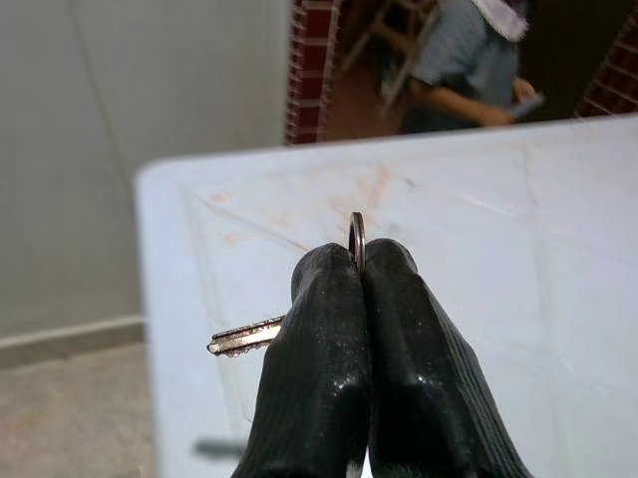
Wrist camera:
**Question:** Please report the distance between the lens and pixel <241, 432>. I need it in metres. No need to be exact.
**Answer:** About 0.15 metres

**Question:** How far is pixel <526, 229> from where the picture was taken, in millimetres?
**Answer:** About 262 millimetres

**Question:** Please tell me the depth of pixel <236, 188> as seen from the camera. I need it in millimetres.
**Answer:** About 255 millimetres

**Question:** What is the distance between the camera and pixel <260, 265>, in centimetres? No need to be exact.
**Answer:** About 21 centimetres

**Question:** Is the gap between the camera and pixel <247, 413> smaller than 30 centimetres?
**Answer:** Yes

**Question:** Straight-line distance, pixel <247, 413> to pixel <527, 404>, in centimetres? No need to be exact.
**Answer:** About 12 centimetres

